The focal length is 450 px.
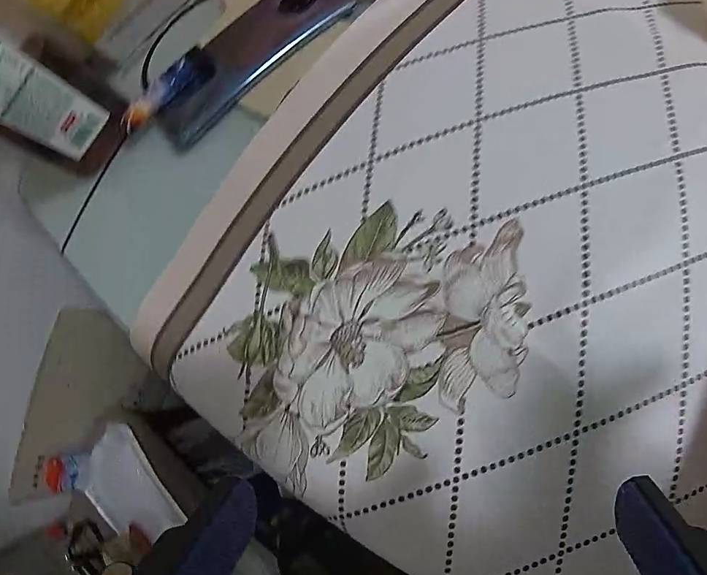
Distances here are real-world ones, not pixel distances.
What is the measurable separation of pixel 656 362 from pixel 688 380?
0.071 ft

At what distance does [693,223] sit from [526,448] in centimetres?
15.5

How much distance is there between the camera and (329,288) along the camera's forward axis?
242 mm

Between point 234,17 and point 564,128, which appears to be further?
point 234,17

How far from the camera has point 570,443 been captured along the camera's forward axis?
19.1cm

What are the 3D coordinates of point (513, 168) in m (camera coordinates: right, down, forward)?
(0.084, -0.066, 0.226)

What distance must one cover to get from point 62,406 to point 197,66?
54.8 cm

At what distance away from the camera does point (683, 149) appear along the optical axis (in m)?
0.199

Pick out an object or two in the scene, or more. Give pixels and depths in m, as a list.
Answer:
- patterned tablecloth (577, 218): 0.211 m
- phone (255, 65): 0.284 m

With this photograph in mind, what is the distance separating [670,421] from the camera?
0.177 m

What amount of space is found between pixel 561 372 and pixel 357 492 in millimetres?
121

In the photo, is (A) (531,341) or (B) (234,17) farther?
(B) (234,17)

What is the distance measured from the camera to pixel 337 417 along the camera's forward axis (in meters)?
0.227

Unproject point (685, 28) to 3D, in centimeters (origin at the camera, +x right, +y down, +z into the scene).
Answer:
(21.4, -19.4, 21.0)

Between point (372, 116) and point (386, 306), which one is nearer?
point (386, 306)

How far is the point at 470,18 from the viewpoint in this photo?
0.252 metres

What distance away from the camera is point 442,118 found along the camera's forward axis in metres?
0.243

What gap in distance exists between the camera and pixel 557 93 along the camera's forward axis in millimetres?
227
